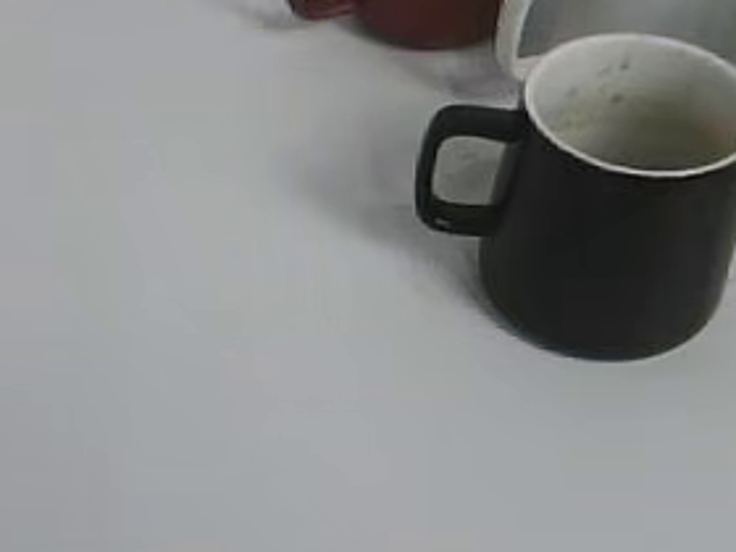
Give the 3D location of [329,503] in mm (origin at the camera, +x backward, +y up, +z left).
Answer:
(-432, -76, 13)

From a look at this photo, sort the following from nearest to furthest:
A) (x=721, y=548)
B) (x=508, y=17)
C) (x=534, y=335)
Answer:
1. (x=721, y=548)
2. (x=534, y=335)
3. (x=508, y=17)

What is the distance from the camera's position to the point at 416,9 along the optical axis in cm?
61.6

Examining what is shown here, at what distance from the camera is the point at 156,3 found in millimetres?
655

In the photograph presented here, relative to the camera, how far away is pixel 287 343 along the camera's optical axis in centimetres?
48.6

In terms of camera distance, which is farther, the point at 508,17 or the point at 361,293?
the point at 508,17

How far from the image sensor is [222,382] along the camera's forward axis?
0.469 metres

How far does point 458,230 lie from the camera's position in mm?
506

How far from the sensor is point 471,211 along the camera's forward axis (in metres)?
0.504

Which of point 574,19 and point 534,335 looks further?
point 574,19

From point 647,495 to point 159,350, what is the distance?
0.181 m

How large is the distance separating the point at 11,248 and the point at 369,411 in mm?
165

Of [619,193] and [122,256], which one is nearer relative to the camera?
[619,193]

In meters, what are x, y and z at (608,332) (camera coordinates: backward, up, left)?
(-0.482, -0.021, -0.086)

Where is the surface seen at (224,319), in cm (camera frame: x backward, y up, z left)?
(-49.3, -1.6, 5.5)

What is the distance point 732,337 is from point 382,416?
5.49 inches

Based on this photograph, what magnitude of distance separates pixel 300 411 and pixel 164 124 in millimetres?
181

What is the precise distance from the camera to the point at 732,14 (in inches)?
21.64

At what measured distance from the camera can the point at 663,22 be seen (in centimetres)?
54.8

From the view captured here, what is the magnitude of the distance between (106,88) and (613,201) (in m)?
0.263

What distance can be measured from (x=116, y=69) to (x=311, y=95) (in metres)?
0.094

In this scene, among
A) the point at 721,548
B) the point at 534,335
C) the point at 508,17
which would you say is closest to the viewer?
the point at 721,548

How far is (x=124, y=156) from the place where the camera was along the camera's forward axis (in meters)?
0.564
